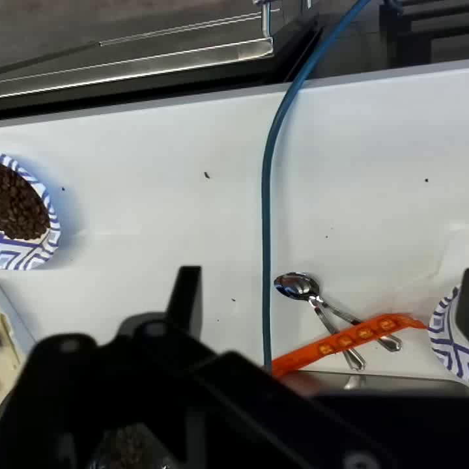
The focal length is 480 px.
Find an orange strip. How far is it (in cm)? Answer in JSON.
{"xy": [384, 324], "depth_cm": 52.9}
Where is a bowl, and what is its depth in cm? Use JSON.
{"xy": [11, 255], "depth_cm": 57.4}
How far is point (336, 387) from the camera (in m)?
0.568
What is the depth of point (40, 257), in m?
0.556
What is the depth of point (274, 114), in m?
0.450
